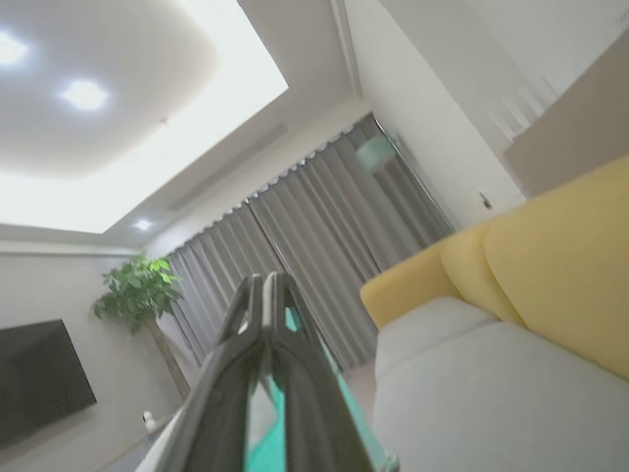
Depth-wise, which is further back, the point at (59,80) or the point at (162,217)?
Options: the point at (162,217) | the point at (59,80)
the point at (162,217)
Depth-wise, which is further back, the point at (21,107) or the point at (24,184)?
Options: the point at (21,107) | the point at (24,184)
the point at (24,184)
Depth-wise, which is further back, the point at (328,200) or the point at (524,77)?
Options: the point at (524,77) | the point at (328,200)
the point at (328,200)
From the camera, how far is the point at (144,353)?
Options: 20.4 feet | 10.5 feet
10.5 feet
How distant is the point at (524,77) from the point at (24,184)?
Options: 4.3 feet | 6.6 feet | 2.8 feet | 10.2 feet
10.2 feet
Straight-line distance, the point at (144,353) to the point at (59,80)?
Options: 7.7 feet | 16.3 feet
7.7 feet
